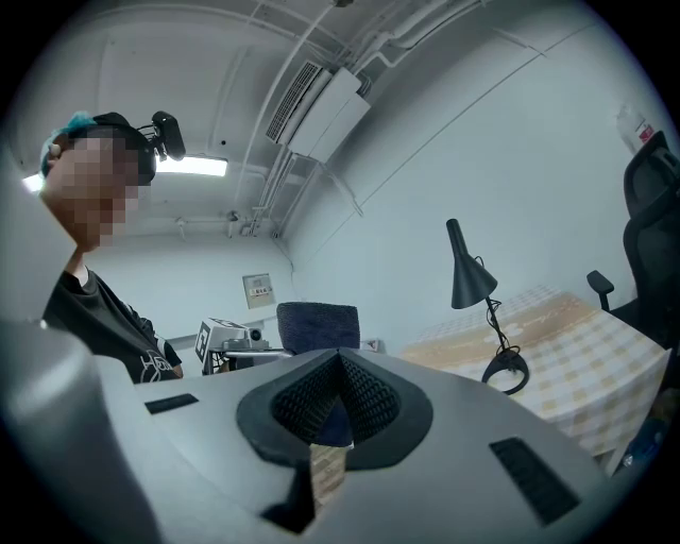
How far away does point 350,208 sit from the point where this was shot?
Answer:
1.81 metres
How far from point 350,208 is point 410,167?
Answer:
0.80 metres
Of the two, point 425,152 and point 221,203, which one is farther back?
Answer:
Point 221,203
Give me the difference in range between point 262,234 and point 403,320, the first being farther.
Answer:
1.39 metres
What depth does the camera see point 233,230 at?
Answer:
2.42 metres
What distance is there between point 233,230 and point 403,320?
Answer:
2.86 metres
